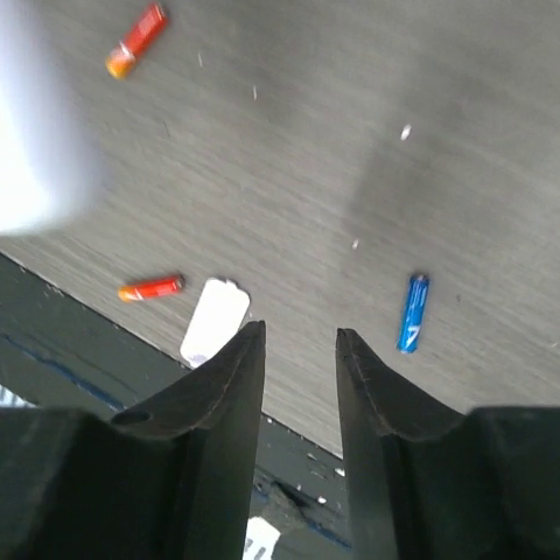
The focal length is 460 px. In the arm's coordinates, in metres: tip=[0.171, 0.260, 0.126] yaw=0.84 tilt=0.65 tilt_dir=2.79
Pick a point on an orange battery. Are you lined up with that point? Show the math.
Orange battery: pixel (172, 285)
Going straight down, the gripper lands at: (356, 260)
Offset right in the picture ~ -0.109 m
Offset up in the picture ~ -0.020 m
Picture right, in the arm's axes = (cos(yaw), sin(yaw)) = (cos(0.84), sin(0.84)) = (0.667, 0.745)
Picture up, in the arm's axes = (-sin(yaw), cos(yaw)) = (-0.745, 0.667)
Move = offset right * picture right + offset up * picture up = -0.109 * (0.667, 0.745) + (-0.020) * (-0.745, 0.667) = (-0.058, -0.095) m
New position = tip + move = (0.171, 0.260) + (-0.058, -0.095) = (0.113, 0.165) m
Length of the move = sqrt((-0.058)**2 + (-0.095)**2) = 0.111 m
Lined up (within 0.02 m)? 0.111 >= 0.02, so no
